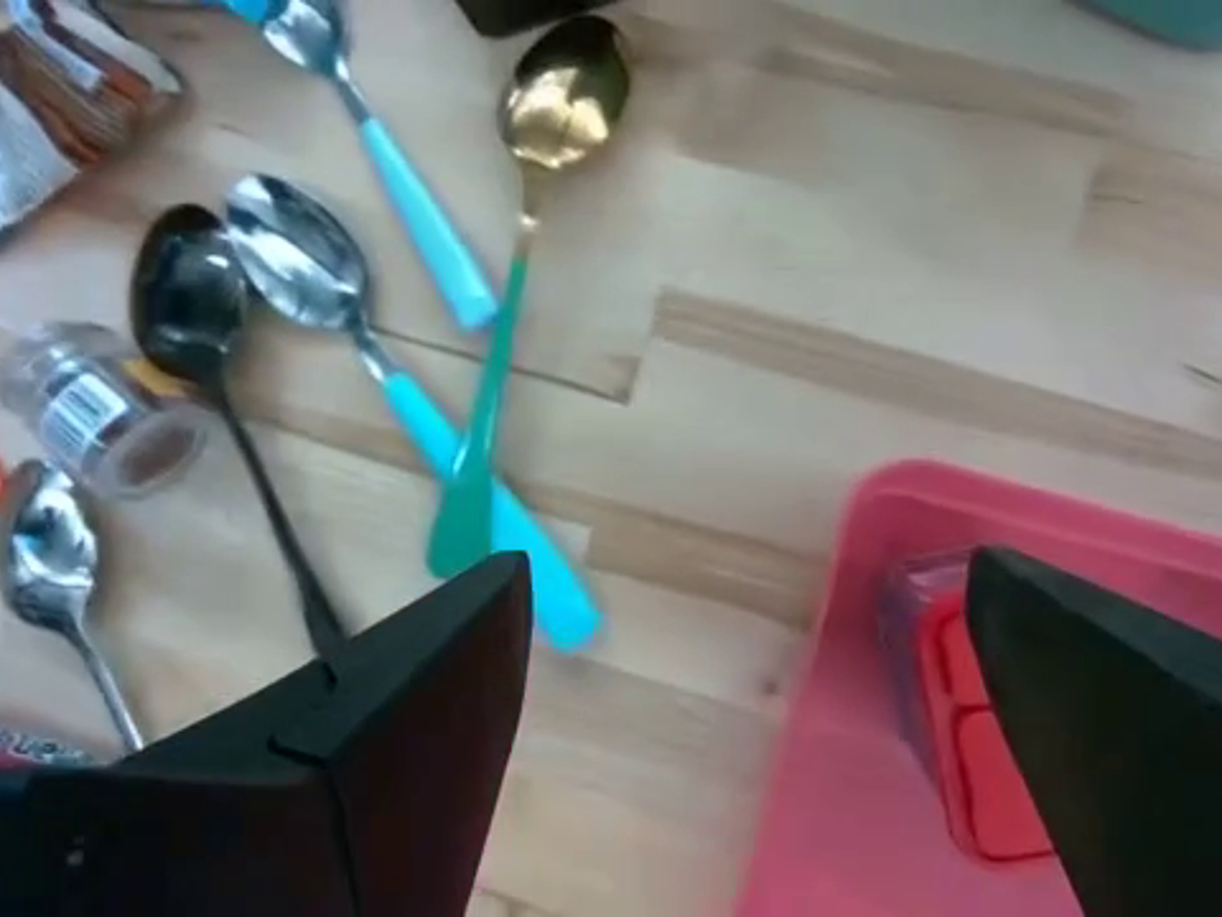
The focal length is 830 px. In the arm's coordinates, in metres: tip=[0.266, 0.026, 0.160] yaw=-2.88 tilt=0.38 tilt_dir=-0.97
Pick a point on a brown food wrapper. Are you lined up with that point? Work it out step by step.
Brown food wrapper: at (29, 92)
Spot straight below the gripper: (791, 509)
Gap right in the picture ≈ -0.257 m
Gap up in the picture ≈ 0.141 m
Picture right, in the arm's axes = (cos(yaw), sin(yaw)) = (cos(-2.88), sin(-2.88)) = (-0.966, -0.259)
Picture up, in the arm's axes = (-sin(yaw), cos(yaw)) = (0.259, -0.966)
Move = gap right × picture right + gap up × picture up = -0.257 × (-0.966, -0.259) + 0.141 × (0.259, -0.966) = (0.285, -0.070) m
New position = tip + move = (0.266, 0.026) + (0.285, -0.070) = (0.551, -0.044) m
Distance to move = √(0.285² + (-0.070)²) = 0.293 m
Lined up (within 0.02 m)? 0.293 ≥ 0.02, so no
